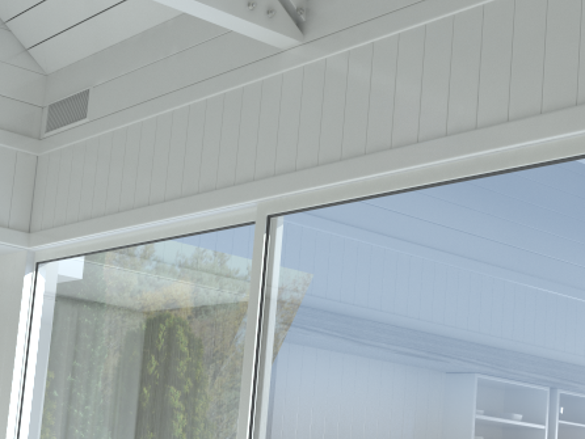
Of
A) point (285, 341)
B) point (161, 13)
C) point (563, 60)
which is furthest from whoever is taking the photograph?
point (161, 13)

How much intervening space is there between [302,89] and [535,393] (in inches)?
70.7

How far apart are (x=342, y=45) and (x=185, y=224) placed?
124cm

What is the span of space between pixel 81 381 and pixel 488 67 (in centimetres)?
287

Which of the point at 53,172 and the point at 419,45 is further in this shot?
the point at 53,172

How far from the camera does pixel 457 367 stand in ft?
13.4

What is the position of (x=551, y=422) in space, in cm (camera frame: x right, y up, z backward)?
(82, -65, -376)

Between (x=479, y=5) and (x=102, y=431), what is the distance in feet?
9.30

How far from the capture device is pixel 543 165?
13.2ft

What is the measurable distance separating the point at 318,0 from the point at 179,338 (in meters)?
1.66

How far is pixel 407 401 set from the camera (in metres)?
4.23

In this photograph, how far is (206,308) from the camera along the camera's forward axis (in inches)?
210

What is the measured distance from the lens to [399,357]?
4307mm

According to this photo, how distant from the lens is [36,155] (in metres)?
6.73

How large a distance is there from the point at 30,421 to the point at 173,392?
1.36 metres

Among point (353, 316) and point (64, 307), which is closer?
point (353, 316)

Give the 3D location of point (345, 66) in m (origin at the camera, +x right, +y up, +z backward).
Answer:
(0.21, 0.62, -4.84)

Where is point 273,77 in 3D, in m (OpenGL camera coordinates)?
(-0.09, 0.62, -5.19)

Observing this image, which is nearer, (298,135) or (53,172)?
(298,135)

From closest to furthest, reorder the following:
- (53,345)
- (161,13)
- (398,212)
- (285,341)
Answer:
1. (398,212)
2. (285,341)
3. (161,13)
4. (53,345)

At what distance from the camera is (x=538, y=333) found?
12.7 feet

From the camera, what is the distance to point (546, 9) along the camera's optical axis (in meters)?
4.12

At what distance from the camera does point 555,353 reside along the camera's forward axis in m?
3.81
